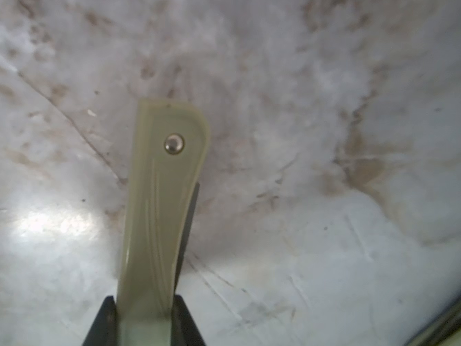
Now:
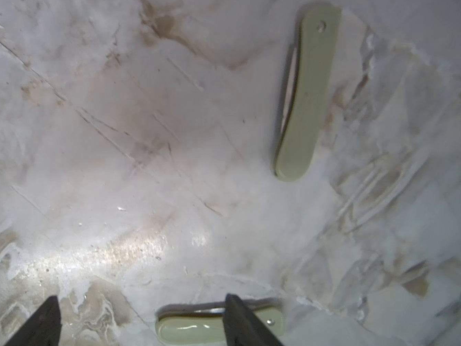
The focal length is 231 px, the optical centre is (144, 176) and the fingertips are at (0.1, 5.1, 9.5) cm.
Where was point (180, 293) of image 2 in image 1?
out of view
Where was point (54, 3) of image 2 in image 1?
[202, 96]
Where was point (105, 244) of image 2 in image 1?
out of view
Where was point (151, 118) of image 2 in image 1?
[285, 280]
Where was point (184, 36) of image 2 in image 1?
[385, 193]
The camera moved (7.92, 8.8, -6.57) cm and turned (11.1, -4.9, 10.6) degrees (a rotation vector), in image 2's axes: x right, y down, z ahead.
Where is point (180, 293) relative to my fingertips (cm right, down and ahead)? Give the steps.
In image 1: out of view, so can't triangulate
Depth: about 18.4 cm
Right of the camera: about 2.9 cm
Down from the camera: about 8.6 cm
From the fingertips = (right, down, depth) - fingertips = (2.9, 8.6, 18.4) - (0.1, 5.1, 9.5) = (2.8, 3.5, 8.9) cm
Would the fingertips close on that exact spot? no
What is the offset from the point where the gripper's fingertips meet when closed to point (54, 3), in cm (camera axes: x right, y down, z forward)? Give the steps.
In image 1: (202, 96)
Lens distortion: small
Without the rotation = (202, 96) rotated by (-11.1, 4.9, -10.6) degrees = (209, 131)
Shift in x = 209 - 54 = 155 px
Pixels from centre = 209 - 144 = 65 px
Depth = (focal length * move right - pixels from centre * move ahead) / shift = (231 * 7.92 - 65 * (-6.57)) / 155 = (1829.52 - (-427.05)) / 155 = 2256.57 / 155 = 14.6 cm
Right of the camera: about -5.7 cm
Down from the camera: about -10.2 cm
From the fingertips = (right, down, depth) - fingertips = (-5.7, -10.2, 14.6) - (0.1, 5.1, 9.5) = (-5.8, -15.3, 5.1) cm
Would the fingertips close on that exact spot? no
